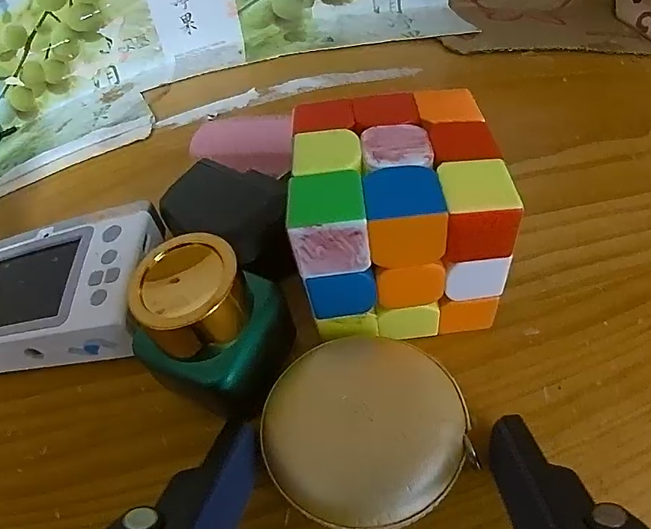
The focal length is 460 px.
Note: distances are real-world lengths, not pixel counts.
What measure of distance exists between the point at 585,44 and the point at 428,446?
0.305 m

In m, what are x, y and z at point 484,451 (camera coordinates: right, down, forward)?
(0.043, 0.051, 0.114)

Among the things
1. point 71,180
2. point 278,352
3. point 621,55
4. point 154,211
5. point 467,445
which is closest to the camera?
point 467,445

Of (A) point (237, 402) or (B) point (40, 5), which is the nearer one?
(A) point (237, 402)

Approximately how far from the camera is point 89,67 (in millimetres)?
289

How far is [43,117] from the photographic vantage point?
0.978ft

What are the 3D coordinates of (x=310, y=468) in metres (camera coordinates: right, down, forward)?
(-0.004, 0.049, 0.104)

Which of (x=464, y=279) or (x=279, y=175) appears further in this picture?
(x=279, y=175)

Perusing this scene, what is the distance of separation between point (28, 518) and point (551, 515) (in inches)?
6.15

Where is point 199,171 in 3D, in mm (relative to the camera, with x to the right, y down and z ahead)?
(-49, -36, 172)

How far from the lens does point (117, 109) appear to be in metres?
0.272

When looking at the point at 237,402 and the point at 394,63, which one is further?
the point at 394,63

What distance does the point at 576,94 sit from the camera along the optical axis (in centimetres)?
22.4

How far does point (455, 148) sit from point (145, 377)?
12.0cm

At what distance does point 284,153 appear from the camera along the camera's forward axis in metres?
0.175

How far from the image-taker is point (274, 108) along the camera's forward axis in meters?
0.241

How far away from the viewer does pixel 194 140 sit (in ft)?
0.621

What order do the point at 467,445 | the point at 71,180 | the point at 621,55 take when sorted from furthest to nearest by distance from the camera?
the point at 621,55 → the point at 71,180 → the point at 467,445

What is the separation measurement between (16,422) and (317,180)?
14.2 centimetres

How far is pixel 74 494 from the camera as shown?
0.393ft

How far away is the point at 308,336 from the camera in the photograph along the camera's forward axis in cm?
14.3

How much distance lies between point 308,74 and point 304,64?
0.050ft

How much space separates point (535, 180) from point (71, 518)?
0.216m
